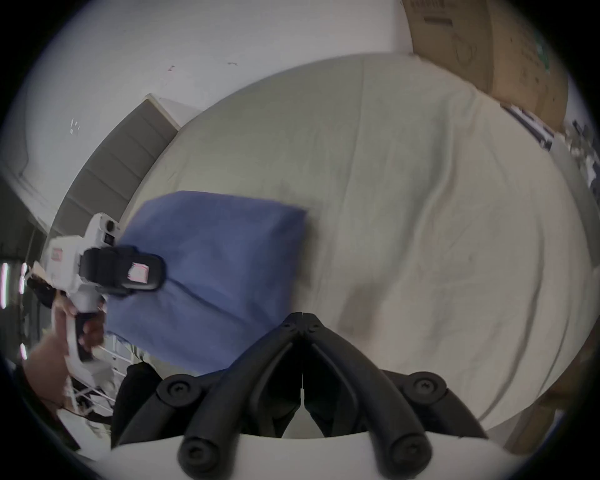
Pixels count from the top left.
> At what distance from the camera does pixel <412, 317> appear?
10.9 cm.
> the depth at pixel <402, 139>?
18.0 cm.
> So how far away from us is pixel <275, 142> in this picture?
26.3 cm.
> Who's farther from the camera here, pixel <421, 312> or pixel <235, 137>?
Pixel <235, 137>.
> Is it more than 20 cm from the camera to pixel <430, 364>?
No.
